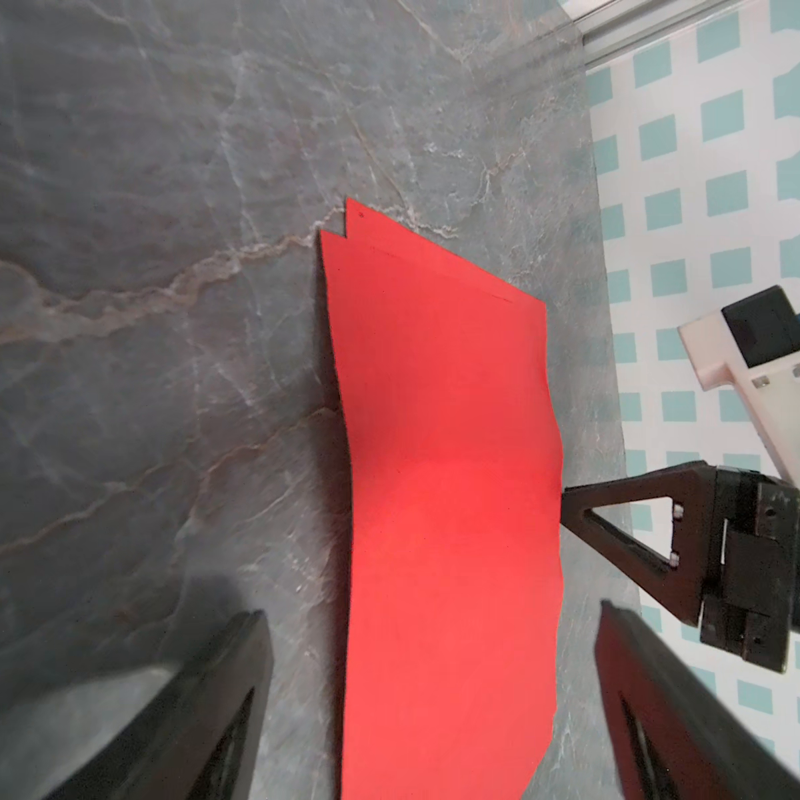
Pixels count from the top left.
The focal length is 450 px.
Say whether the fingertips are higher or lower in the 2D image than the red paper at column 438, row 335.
lower
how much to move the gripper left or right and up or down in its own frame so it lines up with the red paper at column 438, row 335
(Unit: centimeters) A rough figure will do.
right by 1 centimeter; up by 3 centimeters
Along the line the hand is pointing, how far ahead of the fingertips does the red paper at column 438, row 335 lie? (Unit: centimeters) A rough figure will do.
roughly 9 centimeters
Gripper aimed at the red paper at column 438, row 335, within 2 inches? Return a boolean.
true
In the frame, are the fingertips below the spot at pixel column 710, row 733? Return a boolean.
false
